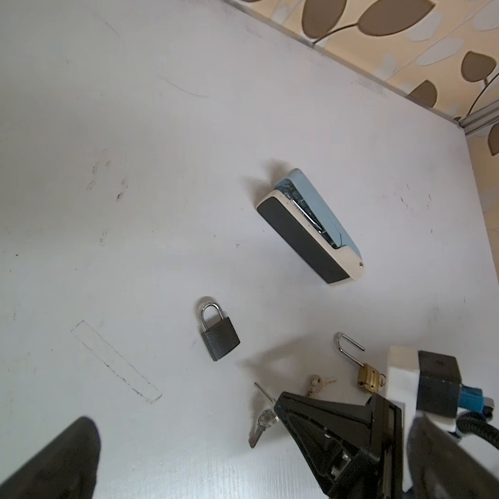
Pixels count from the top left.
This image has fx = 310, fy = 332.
For the fingertips, which is closer: the stapler located at 312,231 or the brass padlock located at 369,375?
stapler

